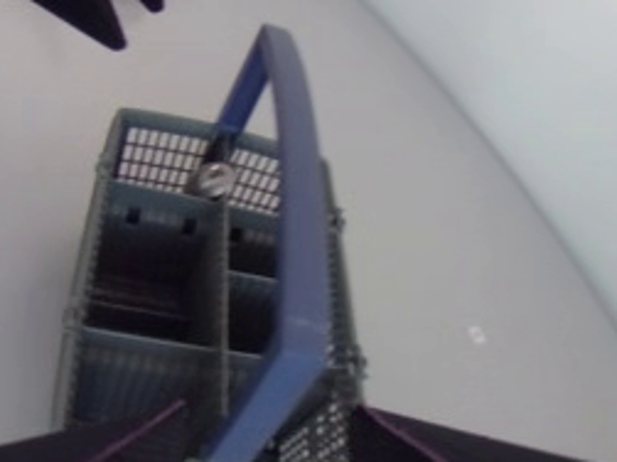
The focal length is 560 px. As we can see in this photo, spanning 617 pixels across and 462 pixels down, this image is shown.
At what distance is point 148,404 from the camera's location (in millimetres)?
292

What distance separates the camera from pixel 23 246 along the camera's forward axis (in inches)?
14.97

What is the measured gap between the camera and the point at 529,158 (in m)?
0.754

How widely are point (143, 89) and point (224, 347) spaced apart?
1.231 ft

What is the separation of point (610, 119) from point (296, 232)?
0.624m

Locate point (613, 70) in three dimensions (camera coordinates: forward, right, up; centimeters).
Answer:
(63.4, 39.9, 21.5)

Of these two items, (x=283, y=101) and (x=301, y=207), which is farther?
(x=283, y=101)

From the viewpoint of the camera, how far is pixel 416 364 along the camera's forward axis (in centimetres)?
46.9

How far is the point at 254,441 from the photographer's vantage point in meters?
0.206

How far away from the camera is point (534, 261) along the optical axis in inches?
25.78

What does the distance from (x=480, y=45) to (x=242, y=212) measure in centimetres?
61.4

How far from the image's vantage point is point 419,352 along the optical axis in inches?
18.84

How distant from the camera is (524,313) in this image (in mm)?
582

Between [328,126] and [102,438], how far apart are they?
1.905ft

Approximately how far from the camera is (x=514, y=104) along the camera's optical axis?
0.764 meters

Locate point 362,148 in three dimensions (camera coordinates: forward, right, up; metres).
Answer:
(0.643, 0.063, 0.096)

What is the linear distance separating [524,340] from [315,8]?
0.604m

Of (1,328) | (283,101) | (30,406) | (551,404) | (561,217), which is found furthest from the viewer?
(561,217)

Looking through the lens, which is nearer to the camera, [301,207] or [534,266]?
[301,207]

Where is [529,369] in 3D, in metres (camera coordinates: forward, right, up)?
(0.529, 0.228, -0.138)

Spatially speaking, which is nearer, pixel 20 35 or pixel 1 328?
pixel 1 328

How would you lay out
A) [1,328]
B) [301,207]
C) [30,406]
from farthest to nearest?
1. [1,328]
2. [30,406]
3. [301,207]

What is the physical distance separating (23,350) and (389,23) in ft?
2.696
